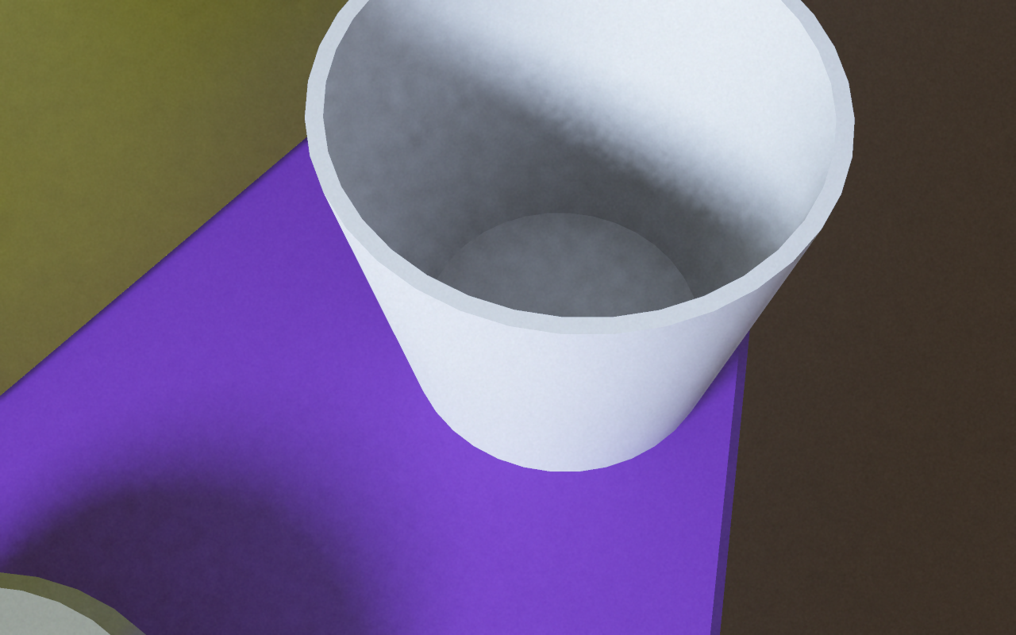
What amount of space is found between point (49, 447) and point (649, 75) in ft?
0.46

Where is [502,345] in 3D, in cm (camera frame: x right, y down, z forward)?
(-0.1, 0.4, 22.6)

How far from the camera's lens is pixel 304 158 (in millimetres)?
329

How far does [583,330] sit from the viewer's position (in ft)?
0.71

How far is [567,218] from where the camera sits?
31.6 cm

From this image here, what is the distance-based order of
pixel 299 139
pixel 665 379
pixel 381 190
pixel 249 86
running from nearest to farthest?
pixel 665 379 → pixel 381 190 → pixel 249 86 → pixel 299 139

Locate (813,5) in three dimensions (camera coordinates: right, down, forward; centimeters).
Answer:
(33.8, -34.5, 159.9)

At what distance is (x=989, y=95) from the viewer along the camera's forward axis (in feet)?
5.03

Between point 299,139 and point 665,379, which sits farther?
point 299,139

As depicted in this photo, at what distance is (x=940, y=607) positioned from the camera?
4.058 feet

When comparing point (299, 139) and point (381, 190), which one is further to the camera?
point (299, 139)

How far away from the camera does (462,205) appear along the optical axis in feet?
1.00

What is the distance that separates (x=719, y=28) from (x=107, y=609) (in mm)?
149

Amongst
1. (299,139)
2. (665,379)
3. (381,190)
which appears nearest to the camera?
(665,379)

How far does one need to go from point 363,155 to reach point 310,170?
6.9 centimetres

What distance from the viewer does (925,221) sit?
1.45 metres

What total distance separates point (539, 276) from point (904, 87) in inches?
51.96

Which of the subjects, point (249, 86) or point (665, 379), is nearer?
point (665, 379)

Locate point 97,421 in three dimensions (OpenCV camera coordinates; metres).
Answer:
(-0.084, 0.021, 0.294)

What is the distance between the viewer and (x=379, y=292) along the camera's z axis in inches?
9.62

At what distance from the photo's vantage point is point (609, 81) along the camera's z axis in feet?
0.95

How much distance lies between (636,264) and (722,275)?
25 mm

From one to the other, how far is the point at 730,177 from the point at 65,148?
126 mm
